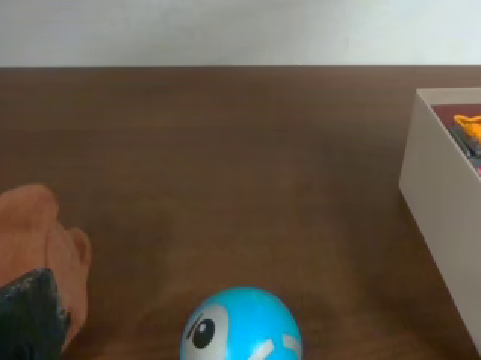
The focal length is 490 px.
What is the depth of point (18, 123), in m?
0.470
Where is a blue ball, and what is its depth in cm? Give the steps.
Location: (242, 335)
Edges: (182, 338), (300, 338)
Apparent span = 300 - 182 = 118 px
Actual span: about 5.5 cm
Distance = focal length * actual span / apparent span = 490 * 5.5 / 118 = 22.8 cm
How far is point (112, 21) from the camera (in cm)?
57.0
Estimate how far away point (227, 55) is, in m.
0.609
